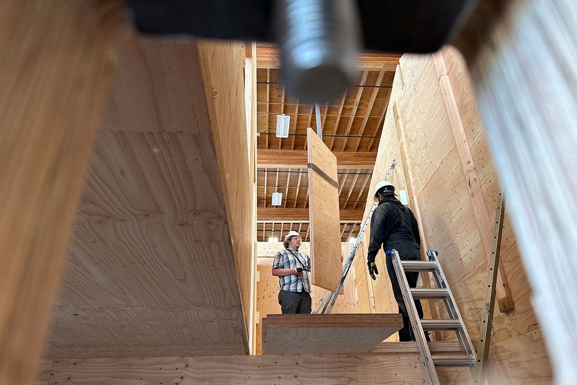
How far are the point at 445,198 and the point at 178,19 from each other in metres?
3.64

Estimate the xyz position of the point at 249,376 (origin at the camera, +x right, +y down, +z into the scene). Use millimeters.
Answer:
(-255, 1199, 2816)

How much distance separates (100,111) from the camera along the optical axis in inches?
12.7

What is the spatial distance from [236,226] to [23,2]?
4.81ft

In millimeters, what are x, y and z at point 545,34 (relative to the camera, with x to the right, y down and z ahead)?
(160, -98, 269)

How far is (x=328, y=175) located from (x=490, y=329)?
2.67m

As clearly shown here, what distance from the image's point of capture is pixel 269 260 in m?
7.78

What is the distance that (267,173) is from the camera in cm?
1160

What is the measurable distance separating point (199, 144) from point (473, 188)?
2.51m

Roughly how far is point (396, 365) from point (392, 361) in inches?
1.5

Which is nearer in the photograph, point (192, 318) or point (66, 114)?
point (66, 114)

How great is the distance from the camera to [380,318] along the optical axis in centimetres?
243

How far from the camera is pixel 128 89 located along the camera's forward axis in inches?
36.8

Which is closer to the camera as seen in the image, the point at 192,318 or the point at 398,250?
the point at 192,318

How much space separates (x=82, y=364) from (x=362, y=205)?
11.1 m

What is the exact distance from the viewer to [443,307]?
3.81 metres

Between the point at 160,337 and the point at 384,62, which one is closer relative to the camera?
the point at 160,337

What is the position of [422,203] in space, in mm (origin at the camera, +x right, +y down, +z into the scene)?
(1307, 105, 4203)

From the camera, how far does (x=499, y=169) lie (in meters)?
0.30

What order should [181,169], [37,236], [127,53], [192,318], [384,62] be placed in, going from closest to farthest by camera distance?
[37,236], [127,53], [181,169], [192,318], [384,62]

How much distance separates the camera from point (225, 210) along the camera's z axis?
1.37m

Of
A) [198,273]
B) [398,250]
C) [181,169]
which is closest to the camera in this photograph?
[181,169]

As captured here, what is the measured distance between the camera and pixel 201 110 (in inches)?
38.7
